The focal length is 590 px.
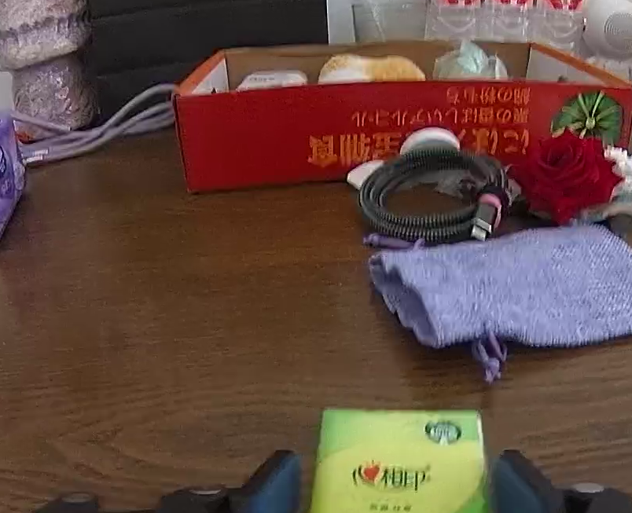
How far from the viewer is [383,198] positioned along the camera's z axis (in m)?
0.361

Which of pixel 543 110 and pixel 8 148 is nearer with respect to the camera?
pixel 543 110

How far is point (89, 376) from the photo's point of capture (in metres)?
0.233

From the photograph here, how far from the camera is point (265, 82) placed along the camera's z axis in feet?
1.733

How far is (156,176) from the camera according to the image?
451mm

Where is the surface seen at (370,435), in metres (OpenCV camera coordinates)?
(0.014, 0.047, 0.149)

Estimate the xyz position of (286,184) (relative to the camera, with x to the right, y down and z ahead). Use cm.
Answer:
(-2.1, -5.0, 40.3)

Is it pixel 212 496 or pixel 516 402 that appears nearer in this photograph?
pixel 212 496

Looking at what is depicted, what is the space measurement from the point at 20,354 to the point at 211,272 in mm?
107

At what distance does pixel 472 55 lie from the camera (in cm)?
52.8

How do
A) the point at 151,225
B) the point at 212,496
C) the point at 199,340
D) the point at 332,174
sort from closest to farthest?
the point at 212,496, the point at 199,340, the point at 151,225, the point at 332,174

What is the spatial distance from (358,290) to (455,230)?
0.210 feet

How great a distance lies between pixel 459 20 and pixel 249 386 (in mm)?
535

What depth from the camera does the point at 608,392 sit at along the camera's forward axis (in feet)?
0.645

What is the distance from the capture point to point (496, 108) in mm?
375

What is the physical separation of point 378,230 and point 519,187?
8.6cm

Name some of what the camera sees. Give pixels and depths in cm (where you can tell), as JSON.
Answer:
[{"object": "red cardboard box", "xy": [401, 130], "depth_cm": 38.3}, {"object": "flower vase", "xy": [39, 20], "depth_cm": 56.0}, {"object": "coiled cable", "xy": [432, 193]}, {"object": "purple pouch", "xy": [534, 283], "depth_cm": 24.3}]

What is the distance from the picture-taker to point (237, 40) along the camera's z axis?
1.897 feet
